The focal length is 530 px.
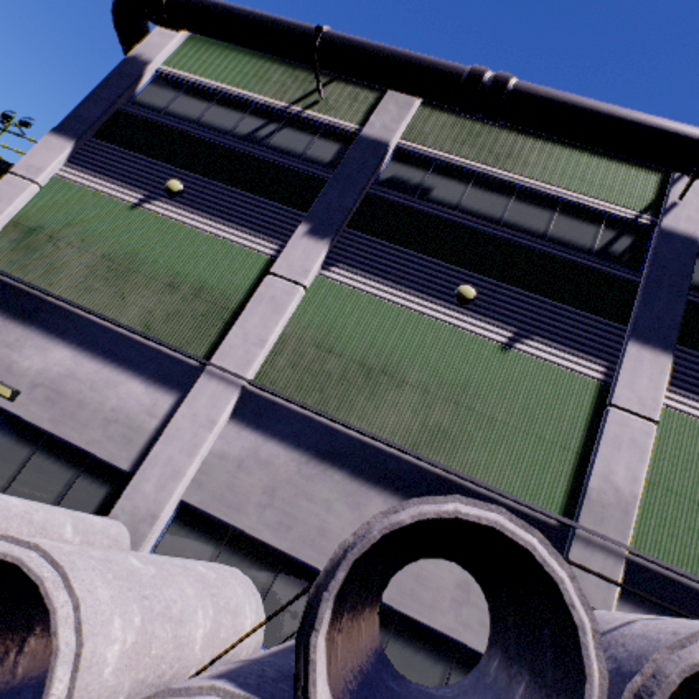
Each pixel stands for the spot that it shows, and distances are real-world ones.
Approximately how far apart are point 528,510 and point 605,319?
455cm

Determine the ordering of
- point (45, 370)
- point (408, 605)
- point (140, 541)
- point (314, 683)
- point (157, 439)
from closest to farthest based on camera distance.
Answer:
point (314, 683)
point (408, 605)
point (140, 541)
point (157, 439)
point (45, 370)

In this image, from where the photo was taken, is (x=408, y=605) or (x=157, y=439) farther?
(x=157, y=439)

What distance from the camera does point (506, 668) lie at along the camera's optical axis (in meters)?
6.11

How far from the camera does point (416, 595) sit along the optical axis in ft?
31.3

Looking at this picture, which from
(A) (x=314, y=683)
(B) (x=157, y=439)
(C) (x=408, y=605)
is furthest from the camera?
(B) (x=157, y=439)

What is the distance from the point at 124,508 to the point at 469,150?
37.6 ft

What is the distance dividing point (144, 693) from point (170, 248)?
9.99m

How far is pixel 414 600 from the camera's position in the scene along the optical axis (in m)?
9.52

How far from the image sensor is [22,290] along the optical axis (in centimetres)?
1335

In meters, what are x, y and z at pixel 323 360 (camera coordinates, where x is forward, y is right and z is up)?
(11.62, -0.50, -0.19)

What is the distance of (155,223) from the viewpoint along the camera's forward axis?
1374 cm

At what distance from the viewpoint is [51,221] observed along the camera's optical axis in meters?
14.1

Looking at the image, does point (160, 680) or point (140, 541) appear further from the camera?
point (140, 541)

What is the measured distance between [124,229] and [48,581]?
10738 millimetres

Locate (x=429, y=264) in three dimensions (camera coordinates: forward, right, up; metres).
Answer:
(12.27, 1.93, 2.05)

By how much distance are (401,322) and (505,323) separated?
231cm

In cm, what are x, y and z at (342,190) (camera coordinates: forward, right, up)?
(1322, -15, 407)

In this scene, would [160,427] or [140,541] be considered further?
[160,427]

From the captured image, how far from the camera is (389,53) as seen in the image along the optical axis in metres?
12.9

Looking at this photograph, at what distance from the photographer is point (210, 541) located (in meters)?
10.5

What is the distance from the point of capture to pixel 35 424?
11943 millimetres

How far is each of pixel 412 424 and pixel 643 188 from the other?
8.45 m
